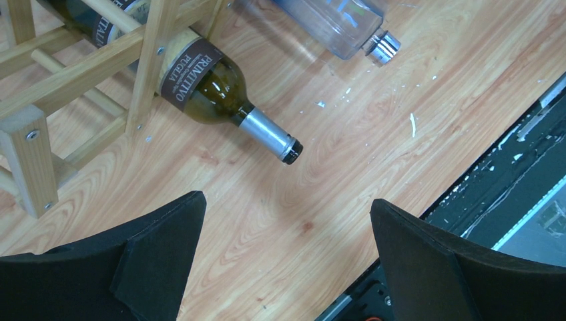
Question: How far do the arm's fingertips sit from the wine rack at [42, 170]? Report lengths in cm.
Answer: 15.7 centimeters

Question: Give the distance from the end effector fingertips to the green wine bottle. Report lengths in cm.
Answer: 16.6 centimeters

